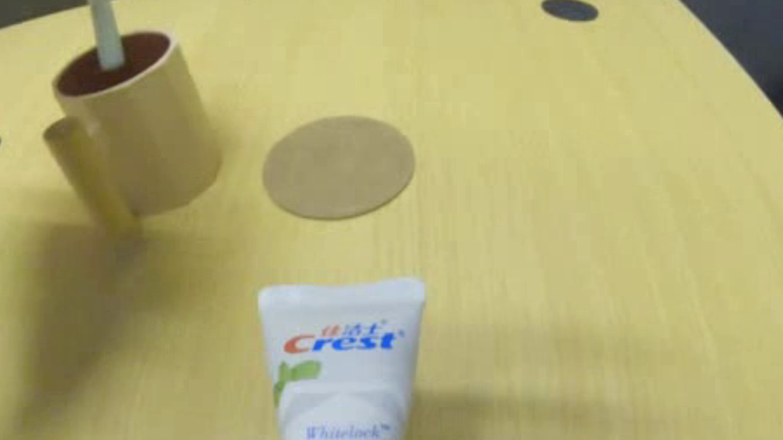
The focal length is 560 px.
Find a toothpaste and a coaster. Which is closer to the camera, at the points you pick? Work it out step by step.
Toothpaste: pixel (340, 409), depth ≈ 13.6 cm
Coaster: pixel (338, 167), depth ≈ 33.5 cm
Compare the depths: 13.6 < 33.5
Answer: toothpaste
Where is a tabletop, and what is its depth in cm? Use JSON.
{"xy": [633, 324], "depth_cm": 25.1}
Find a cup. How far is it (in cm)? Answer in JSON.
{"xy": [134, 123], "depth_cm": 27.5}
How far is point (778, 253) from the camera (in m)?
0.265
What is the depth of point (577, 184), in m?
0.310
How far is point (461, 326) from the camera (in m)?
0.260
